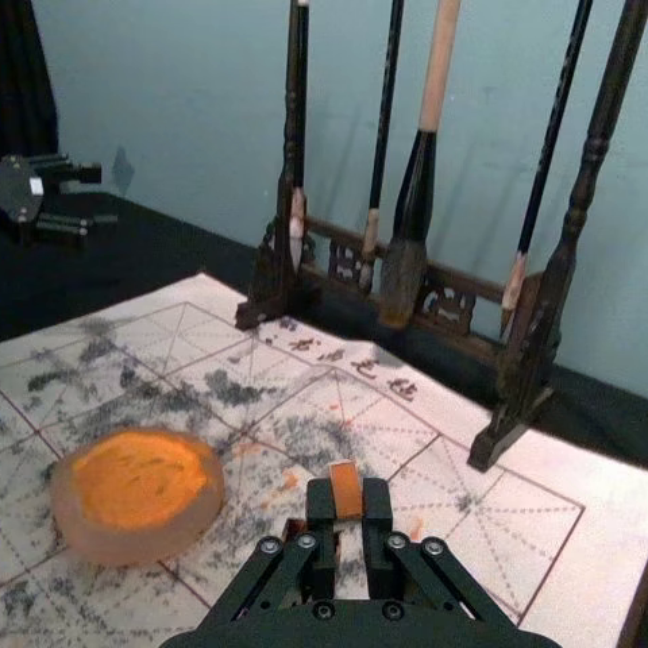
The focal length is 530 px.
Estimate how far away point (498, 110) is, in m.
0.442
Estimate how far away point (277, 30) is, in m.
0.559
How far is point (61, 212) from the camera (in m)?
0.789
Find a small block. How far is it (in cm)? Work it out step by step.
Pixel: (344, 473)
Edges: (342, 463), (351, 517)
Apparent size = sqrt((351 - 342)^2 + (517 - 463)^2) = 55 px
Actual size ≈ 1.5 cm
Distance from the camera = focal length * actual size / apparent size = 530 * 1.5 / 55 = 14.5 cm
